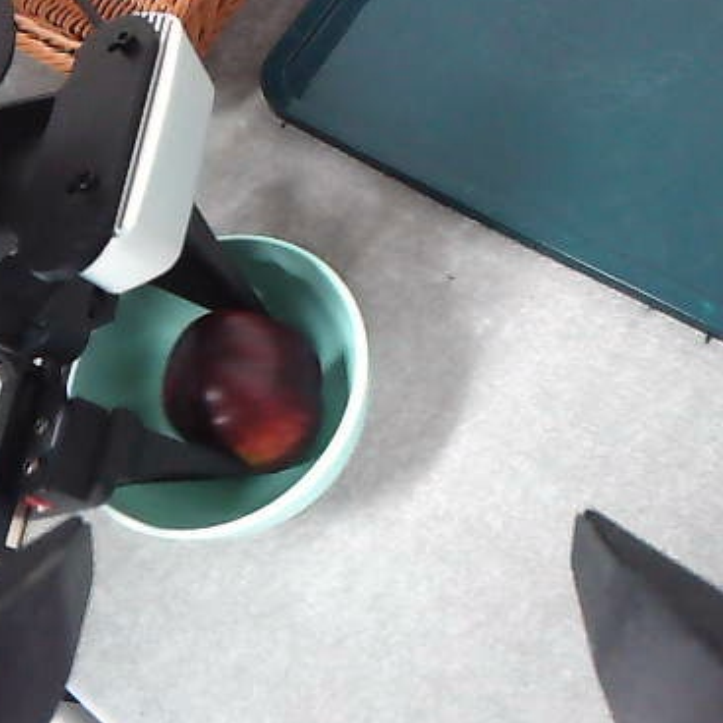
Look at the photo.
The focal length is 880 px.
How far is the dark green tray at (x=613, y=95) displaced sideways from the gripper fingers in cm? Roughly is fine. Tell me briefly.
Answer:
About 12 centimetres right.
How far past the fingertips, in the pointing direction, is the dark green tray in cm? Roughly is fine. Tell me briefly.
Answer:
29 centimetres forward.
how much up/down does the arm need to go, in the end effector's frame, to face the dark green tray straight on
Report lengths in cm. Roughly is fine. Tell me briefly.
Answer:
Estimate: 3 centimetres up.
